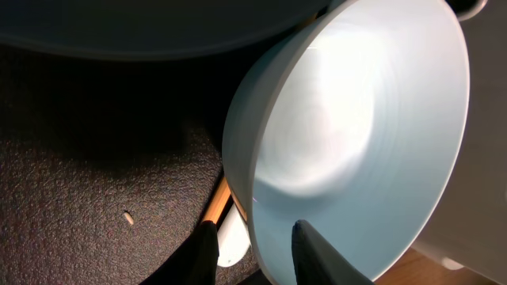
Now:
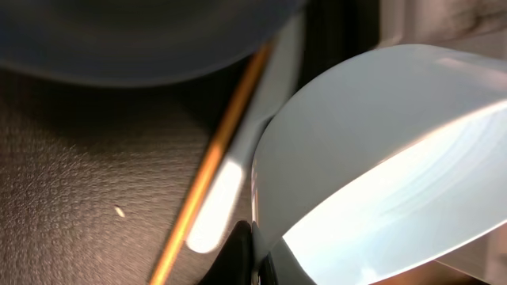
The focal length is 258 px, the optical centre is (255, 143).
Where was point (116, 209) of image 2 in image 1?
[124, 215]
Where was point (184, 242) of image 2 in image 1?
hidden
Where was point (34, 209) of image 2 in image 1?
[27, 214]
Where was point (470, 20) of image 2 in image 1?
out of view
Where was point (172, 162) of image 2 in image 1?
[191, 161]
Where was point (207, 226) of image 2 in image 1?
[231, 236]
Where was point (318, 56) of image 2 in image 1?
hidden
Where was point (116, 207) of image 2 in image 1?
[124, 213]
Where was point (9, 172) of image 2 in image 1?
out of view
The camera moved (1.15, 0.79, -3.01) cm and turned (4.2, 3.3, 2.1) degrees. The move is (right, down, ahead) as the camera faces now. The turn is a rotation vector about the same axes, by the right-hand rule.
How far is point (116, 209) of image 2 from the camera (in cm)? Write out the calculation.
Match in image 1: (124, 215)
Lens distortion: small
Without the rotation = (124, 215) rotated by (-4.2, -3.3, -2.1) degrees = (104, 244)
Parallax in y = 244 − 209 = 35 px
Pixels from centre = 244 − 143 = 101 px
Depth = (focal length × move down − pixels from centre × move ahead) / parallax = (258 × 0.79 − 101 × (-3.01)) / 35 = (203.82 − (-304.01)) / 35 = 507.83 / 35 = 14.5 cm
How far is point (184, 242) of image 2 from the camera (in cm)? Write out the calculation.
Match in image 1: hidden, so can't triangulate
Depth ≈ 16.2 cm
